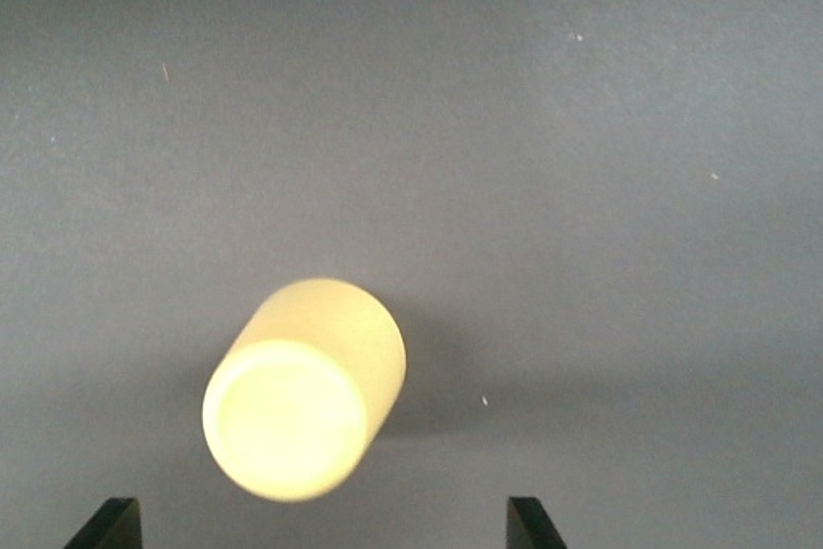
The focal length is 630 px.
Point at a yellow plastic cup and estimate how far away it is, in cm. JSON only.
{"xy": [303, 390], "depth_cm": 20.3}
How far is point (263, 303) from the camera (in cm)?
28.5
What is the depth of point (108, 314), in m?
0.294
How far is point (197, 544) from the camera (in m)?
0.311
